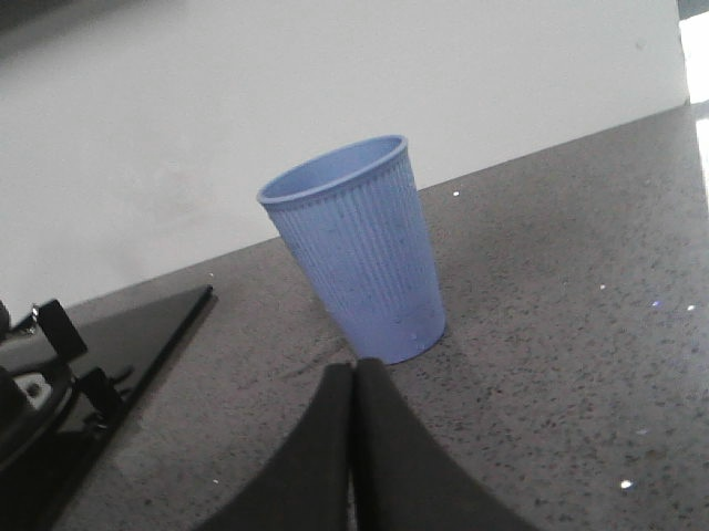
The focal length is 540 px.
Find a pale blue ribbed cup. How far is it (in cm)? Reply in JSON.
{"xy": [346, 212], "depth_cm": 24.6}
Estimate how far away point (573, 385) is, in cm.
22.9
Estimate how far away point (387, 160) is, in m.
0.247
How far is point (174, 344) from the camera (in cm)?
42.8
